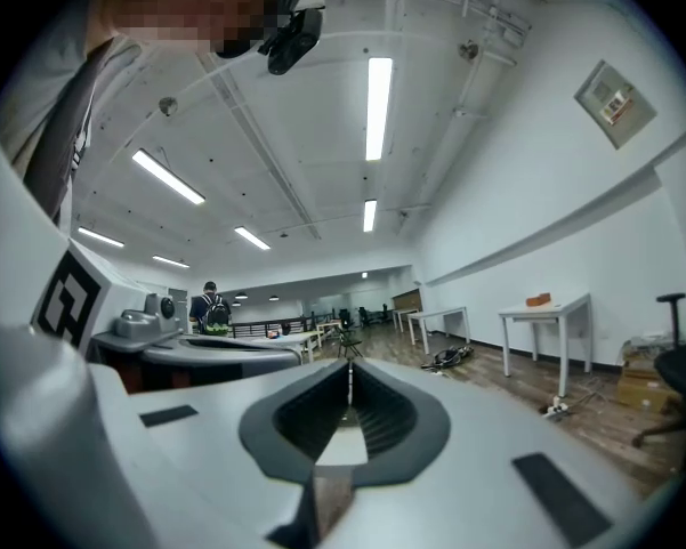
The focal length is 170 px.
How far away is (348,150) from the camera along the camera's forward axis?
232.3 cm

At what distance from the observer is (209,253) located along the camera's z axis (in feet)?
17.200

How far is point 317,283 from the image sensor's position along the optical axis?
227.33 inches

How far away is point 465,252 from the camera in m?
2.489

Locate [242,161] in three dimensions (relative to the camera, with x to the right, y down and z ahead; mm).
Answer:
(-1651, -1829, 2309)

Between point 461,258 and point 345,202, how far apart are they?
2.625m

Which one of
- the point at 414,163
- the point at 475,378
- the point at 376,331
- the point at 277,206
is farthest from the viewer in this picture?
the point at 376,331

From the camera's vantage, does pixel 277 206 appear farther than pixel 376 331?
No

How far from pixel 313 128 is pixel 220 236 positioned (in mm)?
4042

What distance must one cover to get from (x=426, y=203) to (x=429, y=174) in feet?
3.053

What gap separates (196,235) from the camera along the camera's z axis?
4023 mm

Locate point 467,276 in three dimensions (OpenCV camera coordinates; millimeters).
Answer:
(2197, 42, 2638)

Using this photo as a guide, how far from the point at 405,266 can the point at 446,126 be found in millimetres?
4083

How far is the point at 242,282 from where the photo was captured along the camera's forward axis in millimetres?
5059

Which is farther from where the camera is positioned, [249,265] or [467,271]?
[249,265]

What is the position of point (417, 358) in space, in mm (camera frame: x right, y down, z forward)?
(1266, 1462, 2652)

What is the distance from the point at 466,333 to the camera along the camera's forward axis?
2.726 m

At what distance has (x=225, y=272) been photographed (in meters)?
5.146

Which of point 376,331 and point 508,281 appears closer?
point 508,281

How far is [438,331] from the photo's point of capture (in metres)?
4.024

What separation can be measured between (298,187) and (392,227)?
2.878 metres

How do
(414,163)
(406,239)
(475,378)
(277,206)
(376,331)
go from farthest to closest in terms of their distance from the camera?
(376,331), (406,239), (277,206), (414,163), (475,378)

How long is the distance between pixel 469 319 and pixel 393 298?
127.96 inches
